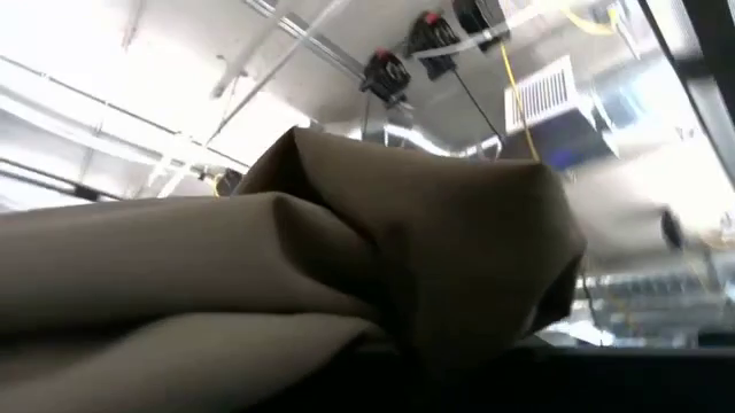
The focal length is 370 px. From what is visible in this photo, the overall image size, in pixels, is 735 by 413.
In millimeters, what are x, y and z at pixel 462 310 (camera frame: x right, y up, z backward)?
(20, -21, -79)

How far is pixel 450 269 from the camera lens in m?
0.08

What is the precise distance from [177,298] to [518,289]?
68 millimetres

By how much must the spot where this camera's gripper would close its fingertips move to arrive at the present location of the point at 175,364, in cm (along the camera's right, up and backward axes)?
(-3.9, -0.4, 5.5)

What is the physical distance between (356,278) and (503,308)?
0.03 meters

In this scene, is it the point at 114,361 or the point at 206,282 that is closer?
the point at 114,361

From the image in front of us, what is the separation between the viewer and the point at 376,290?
0.283ft

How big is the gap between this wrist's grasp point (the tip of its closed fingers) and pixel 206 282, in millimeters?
57

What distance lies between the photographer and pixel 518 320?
7.8 centimetres

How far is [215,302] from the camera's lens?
0.236ft

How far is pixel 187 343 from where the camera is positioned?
0.06 m

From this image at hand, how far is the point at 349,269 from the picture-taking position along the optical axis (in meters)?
0.09

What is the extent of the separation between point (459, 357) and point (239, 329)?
46mm

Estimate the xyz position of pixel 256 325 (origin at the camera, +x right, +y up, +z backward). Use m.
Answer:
(-0.021, -0.021, -0.069)

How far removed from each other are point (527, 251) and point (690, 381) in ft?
0.10

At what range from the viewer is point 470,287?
0.08 m

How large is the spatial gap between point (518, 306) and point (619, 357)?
0.77 inches

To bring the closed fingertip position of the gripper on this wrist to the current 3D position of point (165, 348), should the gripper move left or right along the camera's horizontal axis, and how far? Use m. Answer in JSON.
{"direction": "left", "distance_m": 0.041}

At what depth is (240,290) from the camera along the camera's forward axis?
73mm

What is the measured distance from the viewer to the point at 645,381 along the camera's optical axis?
0.07m

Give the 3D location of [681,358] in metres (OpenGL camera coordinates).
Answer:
(0.050, -0.024, -0.059)
